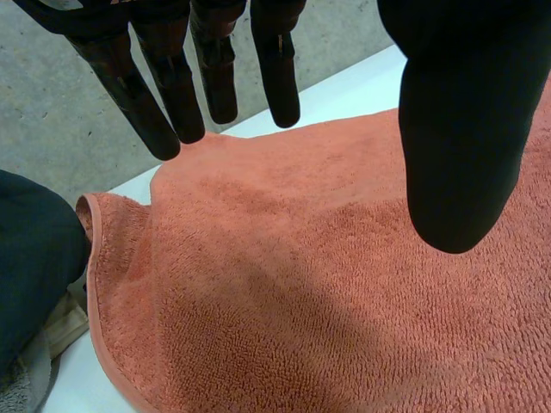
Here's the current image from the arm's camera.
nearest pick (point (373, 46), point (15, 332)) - Point (15, 332).
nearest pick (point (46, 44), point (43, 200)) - Point (43, 200).
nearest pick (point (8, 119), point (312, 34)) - Point (8, 119).
